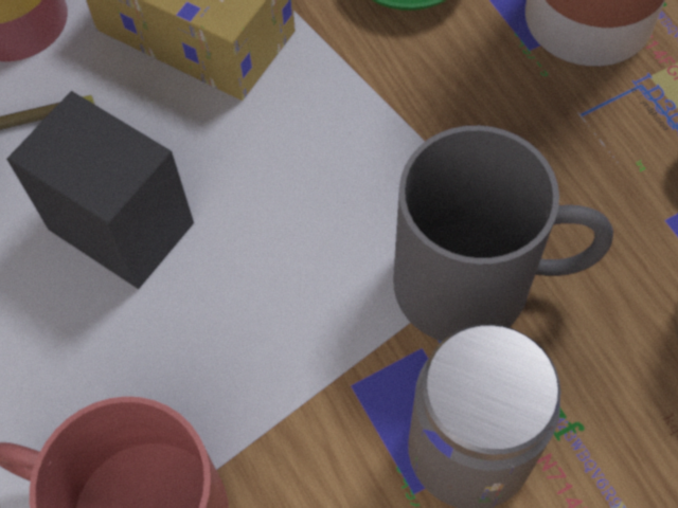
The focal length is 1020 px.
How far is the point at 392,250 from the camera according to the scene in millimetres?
632

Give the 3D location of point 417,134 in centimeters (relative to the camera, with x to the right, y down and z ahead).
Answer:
(5.2, -7.8, 66.9)

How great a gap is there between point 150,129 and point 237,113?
0.192ft

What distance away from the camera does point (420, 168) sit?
0.551m

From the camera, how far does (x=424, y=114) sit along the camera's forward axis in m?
0.677

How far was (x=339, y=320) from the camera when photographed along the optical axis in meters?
0.612

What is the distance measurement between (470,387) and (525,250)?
7.8cm

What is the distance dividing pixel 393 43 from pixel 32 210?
10.50 inches

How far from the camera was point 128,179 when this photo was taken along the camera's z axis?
55.7 centimetres

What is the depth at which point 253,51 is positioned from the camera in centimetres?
66.1

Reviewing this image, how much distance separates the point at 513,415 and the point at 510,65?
303mm

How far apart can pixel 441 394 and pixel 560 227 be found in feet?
0.664

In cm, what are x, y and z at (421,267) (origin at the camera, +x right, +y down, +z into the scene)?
(4.3, 0.7, 53.7)

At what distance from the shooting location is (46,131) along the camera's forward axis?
0.572 m

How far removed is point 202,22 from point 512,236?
232mm

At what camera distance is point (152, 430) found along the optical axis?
1.811 ft

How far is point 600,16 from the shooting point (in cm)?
64.6

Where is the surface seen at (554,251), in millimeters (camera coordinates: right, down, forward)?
(132, -2, 630)
